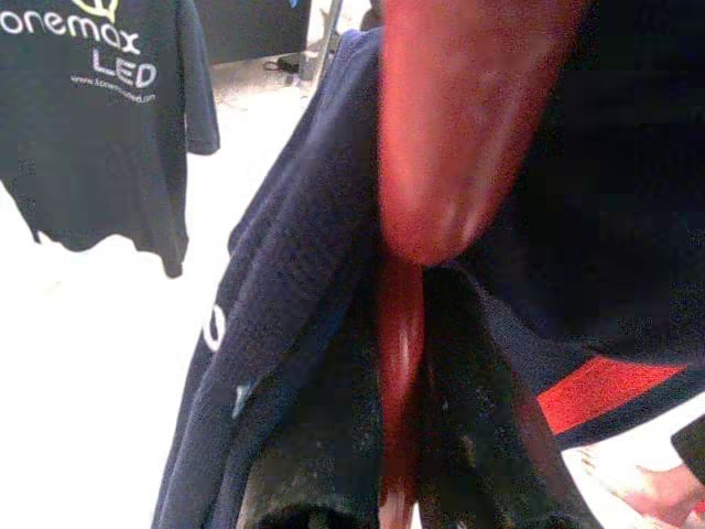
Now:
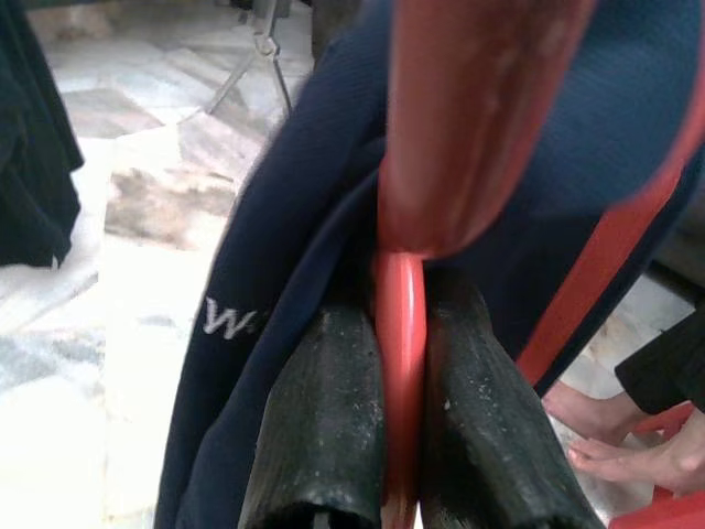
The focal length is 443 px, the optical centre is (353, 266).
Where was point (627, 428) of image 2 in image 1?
[688, 506]
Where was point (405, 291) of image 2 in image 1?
moved
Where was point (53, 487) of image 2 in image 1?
out of view
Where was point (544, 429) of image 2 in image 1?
on the gripper
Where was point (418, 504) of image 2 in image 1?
on the gripper
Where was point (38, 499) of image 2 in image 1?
out of view
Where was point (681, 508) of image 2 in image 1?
out of view
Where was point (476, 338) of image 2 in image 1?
on the gripper
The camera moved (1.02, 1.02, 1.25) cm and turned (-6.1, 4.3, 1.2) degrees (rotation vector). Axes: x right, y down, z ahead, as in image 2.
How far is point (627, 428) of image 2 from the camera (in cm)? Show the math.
Match in image 1: (688, 506)
Lens distortion: small
Without the rotation = (688, 506) rotated by (6.1, -4.3, -1.2) degrees = (628, 432)
Parallax in y = 432 − 428 = 4 px, too small to triangulate
Estimated depth ≈ 88.0 cm
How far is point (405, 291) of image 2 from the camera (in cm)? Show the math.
Match in image 1: it moved, so can't triangulate
Estimated depth ≈ 6.9 cm
